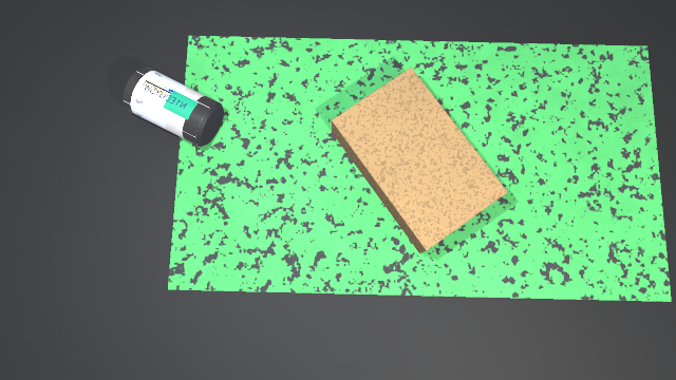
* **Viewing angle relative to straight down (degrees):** 11°
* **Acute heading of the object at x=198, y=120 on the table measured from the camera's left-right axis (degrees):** 27°
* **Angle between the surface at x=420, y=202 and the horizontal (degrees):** 0°
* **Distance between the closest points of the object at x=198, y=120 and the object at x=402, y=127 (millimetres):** 151mm
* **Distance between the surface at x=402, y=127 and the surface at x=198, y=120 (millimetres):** 269mm
